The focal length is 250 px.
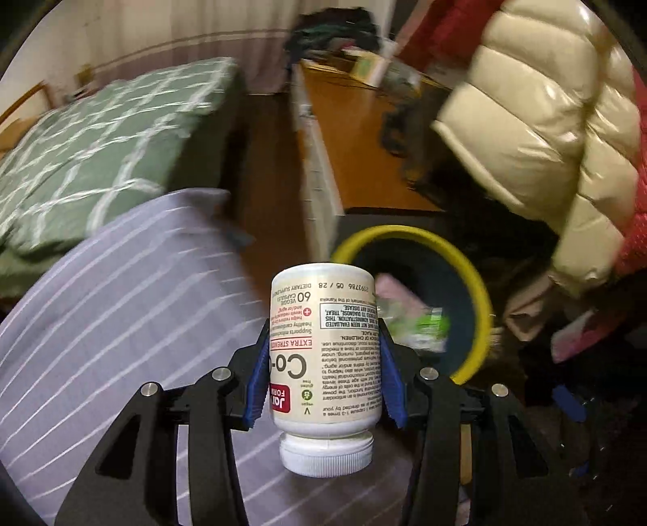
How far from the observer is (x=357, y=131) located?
756mm

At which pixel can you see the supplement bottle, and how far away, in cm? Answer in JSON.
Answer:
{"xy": [325, 347], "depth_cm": 8.0}

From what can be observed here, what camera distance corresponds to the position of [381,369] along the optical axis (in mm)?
90

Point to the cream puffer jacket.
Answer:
[545,134]

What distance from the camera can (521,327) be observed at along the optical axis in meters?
0.334

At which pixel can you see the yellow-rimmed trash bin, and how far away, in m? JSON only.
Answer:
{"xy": [477, 291], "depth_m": 0.313}

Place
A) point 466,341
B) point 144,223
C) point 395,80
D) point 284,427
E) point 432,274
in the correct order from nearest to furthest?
point 284,427 → point 144,223 → point 466,341 → point 432,274 → point 395,80

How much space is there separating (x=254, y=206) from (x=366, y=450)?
1.378m

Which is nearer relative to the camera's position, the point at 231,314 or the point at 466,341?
the point at 231,314

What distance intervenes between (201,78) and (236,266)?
136.5cm

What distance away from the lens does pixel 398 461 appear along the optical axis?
0.152m

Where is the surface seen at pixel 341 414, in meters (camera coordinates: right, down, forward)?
(0.007, 0.050, 0.073)

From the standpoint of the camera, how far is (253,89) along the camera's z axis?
6.713 ft

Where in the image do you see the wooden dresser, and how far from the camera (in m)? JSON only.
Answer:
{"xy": [356, 134], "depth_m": 0.742}

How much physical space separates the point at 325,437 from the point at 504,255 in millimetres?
526

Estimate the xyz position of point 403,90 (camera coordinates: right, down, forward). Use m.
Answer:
(0.479, -1.020, 1.111)

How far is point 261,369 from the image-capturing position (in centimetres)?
8.2

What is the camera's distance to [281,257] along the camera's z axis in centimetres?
117.2

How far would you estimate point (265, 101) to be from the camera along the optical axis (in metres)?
2.101

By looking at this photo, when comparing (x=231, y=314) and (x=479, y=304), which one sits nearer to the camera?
(x=231, y=314)

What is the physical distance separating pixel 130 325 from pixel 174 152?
63.6 centimetres
